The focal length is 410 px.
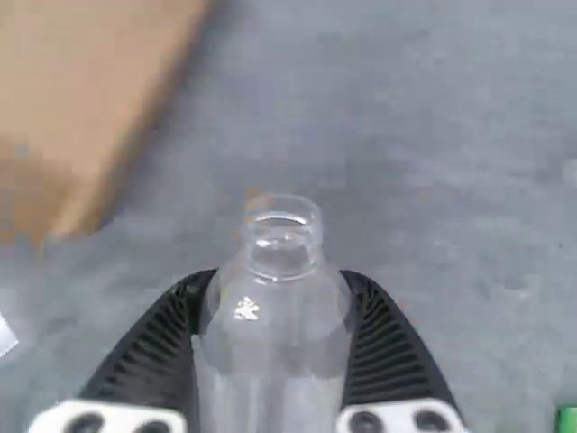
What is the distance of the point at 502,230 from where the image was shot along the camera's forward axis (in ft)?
0.921

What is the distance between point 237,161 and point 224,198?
2.2cm

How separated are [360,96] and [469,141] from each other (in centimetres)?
8.2

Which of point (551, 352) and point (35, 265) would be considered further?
point (551, 352)

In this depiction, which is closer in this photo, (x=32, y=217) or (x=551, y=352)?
(x=32, y=217)

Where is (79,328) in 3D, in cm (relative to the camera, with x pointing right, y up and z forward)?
(-11.6, -6.0, 21.8)

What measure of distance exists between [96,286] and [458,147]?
0.776 ft

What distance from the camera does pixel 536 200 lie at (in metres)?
0.287

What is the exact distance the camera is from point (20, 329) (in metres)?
0.211

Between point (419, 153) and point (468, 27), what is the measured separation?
0.304 feet

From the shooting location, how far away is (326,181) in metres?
0.249

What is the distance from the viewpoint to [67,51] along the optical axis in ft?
0.716

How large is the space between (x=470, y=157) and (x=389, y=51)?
8.8 centimetres

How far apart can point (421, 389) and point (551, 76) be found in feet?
0.949

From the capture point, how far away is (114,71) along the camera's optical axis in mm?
222

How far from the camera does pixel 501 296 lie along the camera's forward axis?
0.282 m

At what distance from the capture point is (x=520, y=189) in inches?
11.17

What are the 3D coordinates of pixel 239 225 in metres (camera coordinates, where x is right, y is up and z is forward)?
(-0.033, -0.005, 0.238)

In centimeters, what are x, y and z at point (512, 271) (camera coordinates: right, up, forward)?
(15.0, -3.8, 28.4)

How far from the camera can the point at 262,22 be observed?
0.240 metres
